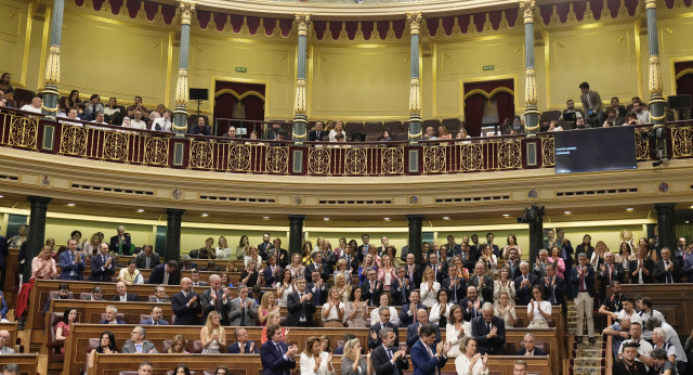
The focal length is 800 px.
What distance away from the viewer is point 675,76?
17062 millimetres

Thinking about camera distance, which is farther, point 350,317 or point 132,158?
point 132,158

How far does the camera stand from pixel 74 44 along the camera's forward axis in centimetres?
1738

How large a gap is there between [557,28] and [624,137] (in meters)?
4.46

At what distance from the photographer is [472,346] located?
786 cm

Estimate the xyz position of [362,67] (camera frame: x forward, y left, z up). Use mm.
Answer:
(19156, -374, 2849)

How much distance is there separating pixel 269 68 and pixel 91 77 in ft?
13.2

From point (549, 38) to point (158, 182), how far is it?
9164 millimetres

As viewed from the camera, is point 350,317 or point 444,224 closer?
point 350,317

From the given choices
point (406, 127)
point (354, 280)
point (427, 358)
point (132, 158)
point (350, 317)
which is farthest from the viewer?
point (406, 127)

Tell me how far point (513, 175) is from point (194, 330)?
25.3 ft

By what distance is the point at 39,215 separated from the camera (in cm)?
1402

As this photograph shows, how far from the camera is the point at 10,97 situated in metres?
14.4

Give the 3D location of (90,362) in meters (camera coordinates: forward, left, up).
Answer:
(8.45, 2.69, -1.84)

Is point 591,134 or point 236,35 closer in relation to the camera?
point 591,134

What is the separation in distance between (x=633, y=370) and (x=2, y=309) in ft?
25.1

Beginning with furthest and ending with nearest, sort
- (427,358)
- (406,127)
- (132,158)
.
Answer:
(406,127), (132,158), (427,358)

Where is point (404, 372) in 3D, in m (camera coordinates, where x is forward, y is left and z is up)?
(8.76, -0.63, -2.01)

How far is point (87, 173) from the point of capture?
576 inches

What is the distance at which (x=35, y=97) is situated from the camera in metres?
14.9

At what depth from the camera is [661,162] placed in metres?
14.1

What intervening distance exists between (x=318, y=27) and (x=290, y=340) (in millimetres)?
10592

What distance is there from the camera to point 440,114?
18594 millimetres
